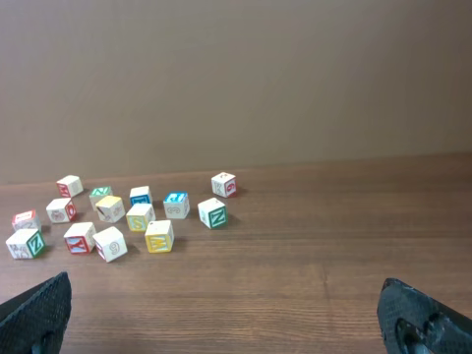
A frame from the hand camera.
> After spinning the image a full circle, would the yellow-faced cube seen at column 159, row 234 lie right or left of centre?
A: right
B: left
B
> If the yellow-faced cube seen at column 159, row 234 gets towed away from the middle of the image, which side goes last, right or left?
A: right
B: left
A
